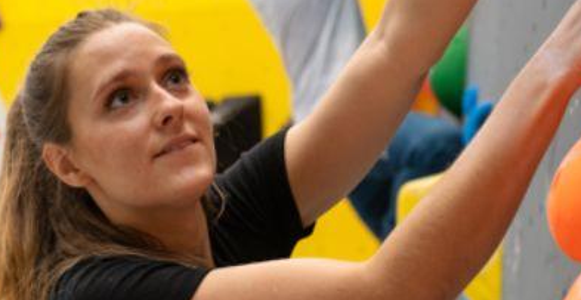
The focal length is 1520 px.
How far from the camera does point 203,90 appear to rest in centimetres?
315

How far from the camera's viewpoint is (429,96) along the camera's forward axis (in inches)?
121

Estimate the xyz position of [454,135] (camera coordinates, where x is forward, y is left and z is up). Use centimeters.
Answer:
(276, -30, 3)

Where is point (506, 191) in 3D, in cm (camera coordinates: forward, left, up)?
(108, -15, -3)

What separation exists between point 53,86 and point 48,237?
14 cm

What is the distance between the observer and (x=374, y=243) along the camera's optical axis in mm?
3077

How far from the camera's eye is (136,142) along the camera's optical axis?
128cm

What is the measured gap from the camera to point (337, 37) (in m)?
2.88

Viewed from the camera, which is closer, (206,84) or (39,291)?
(39,291)

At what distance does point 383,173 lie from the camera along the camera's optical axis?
2.86m

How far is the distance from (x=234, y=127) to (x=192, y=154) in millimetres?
1786

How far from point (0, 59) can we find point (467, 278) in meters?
2.28

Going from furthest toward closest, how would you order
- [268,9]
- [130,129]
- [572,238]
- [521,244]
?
[268,9] > [521,244] > [130,129] > [572,238]

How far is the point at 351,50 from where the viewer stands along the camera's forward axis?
2857mm

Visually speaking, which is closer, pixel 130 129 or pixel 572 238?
pixel 572 238

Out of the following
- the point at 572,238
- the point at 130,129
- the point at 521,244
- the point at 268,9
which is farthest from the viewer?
the point at 268,9

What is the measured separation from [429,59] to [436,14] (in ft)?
0.17

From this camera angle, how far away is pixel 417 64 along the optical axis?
55.0 inches

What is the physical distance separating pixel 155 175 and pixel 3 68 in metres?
2.05

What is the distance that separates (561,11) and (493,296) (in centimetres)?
73

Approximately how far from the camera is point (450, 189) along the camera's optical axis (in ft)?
3.53

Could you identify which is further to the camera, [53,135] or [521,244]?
[521,244]

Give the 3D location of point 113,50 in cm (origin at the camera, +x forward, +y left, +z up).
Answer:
(132, 15, 9)
